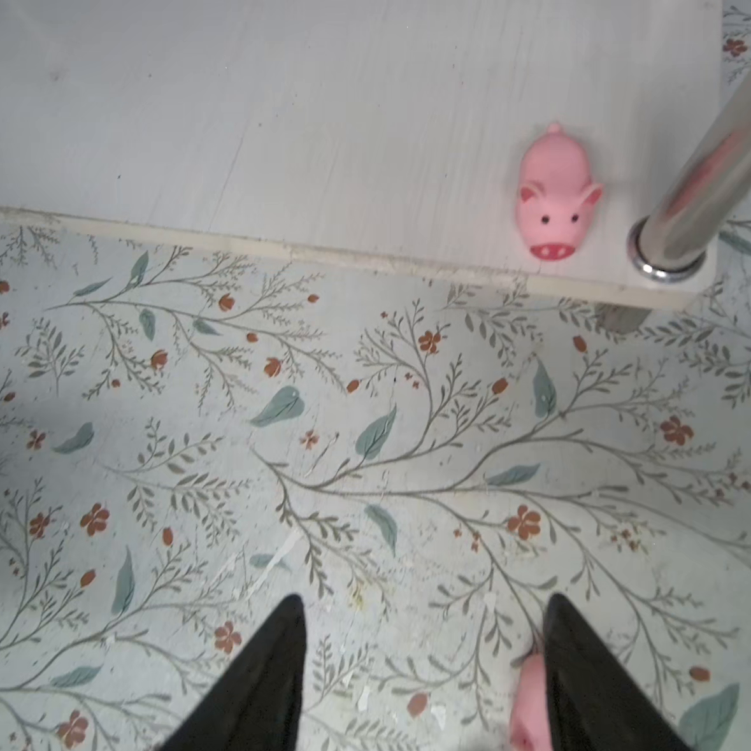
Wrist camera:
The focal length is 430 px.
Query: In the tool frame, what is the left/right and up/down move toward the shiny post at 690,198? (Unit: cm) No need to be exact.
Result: Right by 9 cm, then up by 7 cm
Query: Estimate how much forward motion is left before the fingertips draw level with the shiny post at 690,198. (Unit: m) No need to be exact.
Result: 0.10 m
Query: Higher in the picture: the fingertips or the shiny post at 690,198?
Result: The shiny post at 690,198
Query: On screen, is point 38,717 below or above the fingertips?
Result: Below
